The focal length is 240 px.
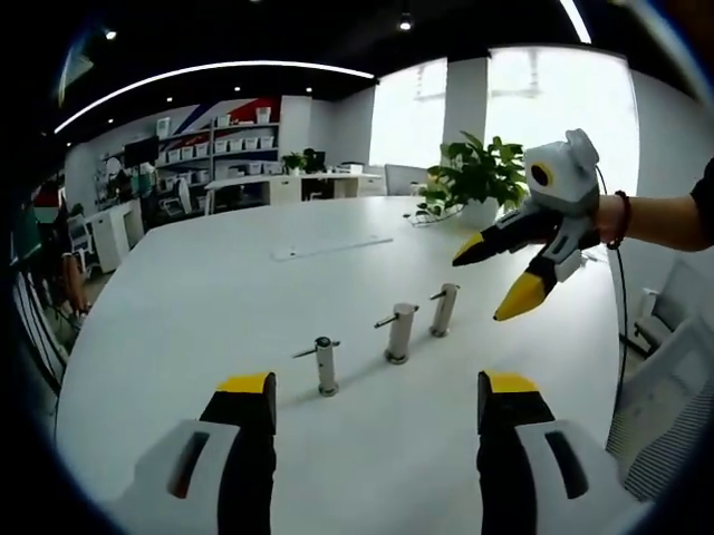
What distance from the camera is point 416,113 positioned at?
296.4 centimetres

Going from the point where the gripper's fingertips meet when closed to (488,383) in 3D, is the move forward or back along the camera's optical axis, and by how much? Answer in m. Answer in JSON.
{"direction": "back", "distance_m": 0.027}

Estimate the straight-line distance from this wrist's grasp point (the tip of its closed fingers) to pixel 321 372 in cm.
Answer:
8.0

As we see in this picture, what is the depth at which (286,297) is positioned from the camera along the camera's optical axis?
0.331 meters

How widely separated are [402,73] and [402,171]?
2.884 metres

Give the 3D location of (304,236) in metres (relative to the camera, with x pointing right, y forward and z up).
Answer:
(-0.168, 0.575, 0.087)

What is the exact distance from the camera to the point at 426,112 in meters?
2.805

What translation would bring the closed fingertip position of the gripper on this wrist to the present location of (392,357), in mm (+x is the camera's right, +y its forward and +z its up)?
(18, 118, -31)

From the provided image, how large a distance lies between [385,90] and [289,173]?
2348 mm

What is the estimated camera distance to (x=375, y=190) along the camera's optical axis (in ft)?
10.958

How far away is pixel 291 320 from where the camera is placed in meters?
0.284

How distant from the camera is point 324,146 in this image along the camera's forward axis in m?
5.000

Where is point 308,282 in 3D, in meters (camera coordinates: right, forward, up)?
(-0.101, 0.373, -0.018)

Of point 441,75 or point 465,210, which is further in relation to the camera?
point 441,75

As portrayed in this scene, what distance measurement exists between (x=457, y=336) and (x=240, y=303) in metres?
0.301

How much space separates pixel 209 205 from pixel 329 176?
1724 mm

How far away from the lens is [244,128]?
382.0 cm

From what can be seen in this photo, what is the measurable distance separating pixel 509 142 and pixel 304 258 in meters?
2.565

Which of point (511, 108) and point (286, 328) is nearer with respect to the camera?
point (286, 328)

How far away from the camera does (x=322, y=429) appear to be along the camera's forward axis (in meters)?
0.159

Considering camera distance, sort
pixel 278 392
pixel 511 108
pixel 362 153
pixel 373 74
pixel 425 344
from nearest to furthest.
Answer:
pixel 278 392, pixel 425 344, pixel 511 108, pixel 373 74, pixel 362 153

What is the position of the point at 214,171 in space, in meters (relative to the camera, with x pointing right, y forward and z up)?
(-3.238, 3.794, 2.078)

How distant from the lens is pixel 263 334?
253 mm

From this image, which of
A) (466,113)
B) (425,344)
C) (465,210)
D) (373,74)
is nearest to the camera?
(425,344)

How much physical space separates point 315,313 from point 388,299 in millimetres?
110

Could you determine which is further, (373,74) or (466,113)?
(373,74)

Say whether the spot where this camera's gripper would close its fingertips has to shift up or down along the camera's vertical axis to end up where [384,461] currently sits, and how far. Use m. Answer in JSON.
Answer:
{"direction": "down", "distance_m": 0.086}
